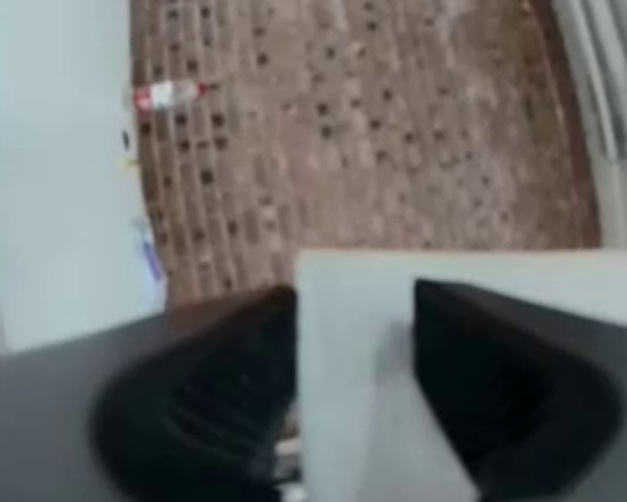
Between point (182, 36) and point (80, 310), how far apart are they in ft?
2.832

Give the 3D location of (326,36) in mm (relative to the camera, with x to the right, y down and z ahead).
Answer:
(32, -704, 1013)

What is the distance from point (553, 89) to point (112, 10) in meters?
1.651

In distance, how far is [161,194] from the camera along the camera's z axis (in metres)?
1.073

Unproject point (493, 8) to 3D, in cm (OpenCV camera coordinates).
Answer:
(73.7, -92.8, 105.5)

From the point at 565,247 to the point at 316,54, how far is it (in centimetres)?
131.1

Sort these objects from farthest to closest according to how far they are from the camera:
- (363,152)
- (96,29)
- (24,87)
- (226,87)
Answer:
1. (363,152)
2. (226,87)
3. (96,29)
4. (24,87)

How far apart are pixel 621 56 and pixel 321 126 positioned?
3.986 ft

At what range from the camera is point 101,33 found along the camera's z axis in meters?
0.656

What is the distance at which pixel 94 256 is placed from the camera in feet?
2.149

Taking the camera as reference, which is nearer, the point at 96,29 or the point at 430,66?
the point at 96,29

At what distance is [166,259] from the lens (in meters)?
1.126

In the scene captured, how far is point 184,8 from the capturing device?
0.928m

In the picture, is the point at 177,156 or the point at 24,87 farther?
the point at 177,156

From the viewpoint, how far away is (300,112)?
1.068 meters

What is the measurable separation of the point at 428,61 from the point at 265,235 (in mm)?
836

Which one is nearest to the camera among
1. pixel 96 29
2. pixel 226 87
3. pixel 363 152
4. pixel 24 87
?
pixel 24 87

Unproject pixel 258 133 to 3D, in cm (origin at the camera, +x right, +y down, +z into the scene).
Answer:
(-17.9, -36.0, 106.8)

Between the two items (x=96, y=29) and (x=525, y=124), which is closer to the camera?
(x=96, y=29)

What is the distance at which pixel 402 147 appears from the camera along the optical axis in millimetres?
1140

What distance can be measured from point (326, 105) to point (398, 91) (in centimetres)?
26.5

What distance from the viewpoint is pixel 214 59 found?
0.989 meters

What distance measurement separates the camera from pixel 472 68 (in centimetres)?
110.4
